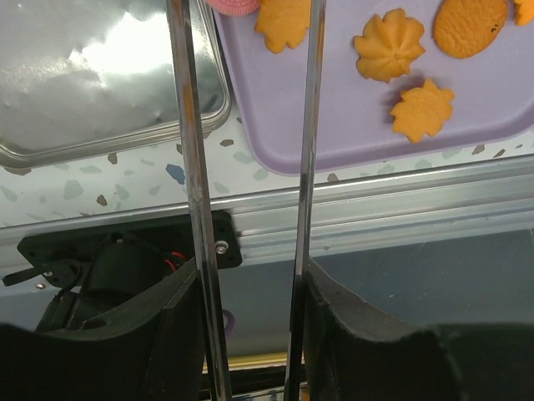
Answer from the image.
> Where does the tray @ (492, 83) sit, left or right, with respect to the gripper? Return JSON.
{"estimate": "right"}
> Along the gripper's forward direction, how far do the fingertips have left to the tray @ (492, 83), in inches? Return JSON.
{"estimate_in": 5.1}
